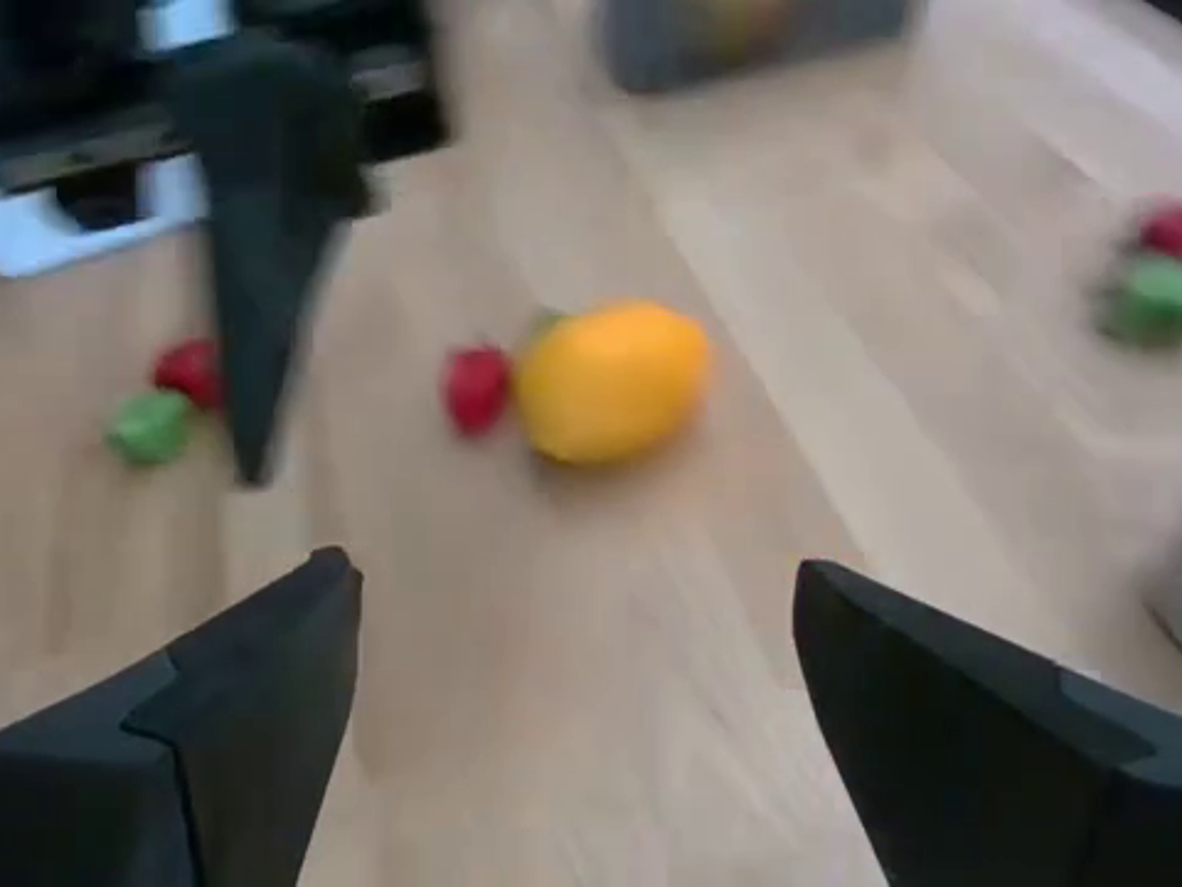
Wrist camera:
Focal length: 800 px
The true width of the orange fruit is 0.077 meters.
